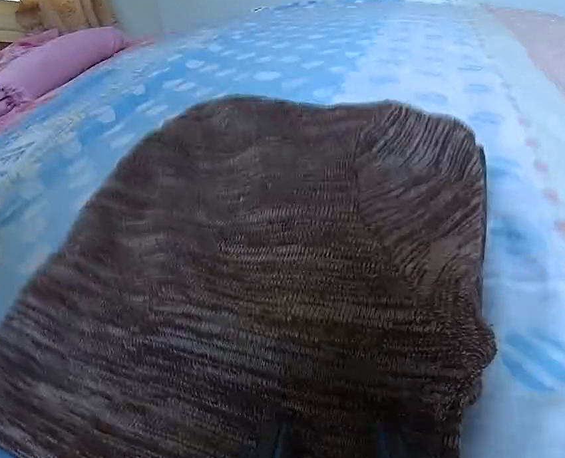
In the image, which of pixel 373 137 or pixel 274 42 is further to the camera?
pixel 274 42

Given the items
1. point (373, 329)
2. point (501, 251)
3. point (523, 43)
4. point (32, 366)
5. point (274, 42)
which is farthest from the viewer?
point (274, 42)

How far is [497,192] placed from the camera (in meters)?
0.212

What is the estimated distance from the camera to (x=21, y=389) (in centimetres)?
14.5

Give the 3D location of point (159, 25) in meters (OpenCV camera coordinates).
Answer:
(-0.756, -1.273, 2.196)

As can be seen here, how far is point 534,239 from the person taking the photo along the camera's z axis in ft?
0.577

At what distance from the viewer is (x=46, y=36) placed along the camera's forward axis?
122.9 cm

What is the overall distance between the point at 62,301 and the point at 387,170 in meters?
0.172

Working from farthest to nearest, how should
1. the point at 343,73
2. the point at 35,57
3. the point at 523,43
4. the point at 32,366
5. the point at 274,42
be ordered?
the point at 35,57 > the point at 274,42 > the point at 523,43 > the point at 343,73 > the point at 32,366

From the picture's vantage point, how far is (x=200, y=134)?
0.270 meters

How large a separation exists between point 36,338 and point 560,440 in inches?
8.58

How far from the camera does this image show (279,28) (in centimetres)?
76.6

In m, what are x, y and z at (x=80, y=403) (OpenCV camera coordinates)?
(-0.081, 0.062, 0.135)

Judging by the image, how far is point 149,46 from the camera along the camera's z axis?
103.2cm

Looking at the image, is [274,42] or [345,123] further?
[274,42]

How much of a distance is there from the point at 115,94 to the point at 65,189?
0.306m

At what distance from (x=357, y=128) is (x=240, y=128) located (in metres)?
0.077

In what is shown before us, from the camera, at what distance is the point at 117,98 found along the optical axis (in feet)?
1.865

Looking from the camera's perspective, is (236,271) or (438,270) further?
(236,271)

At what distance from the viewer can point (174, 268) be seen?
0.174 m

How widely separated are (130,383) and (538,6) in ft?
7.348

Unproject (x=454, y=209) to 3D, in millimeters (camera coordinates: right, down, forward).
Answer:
(77, -12, 173)
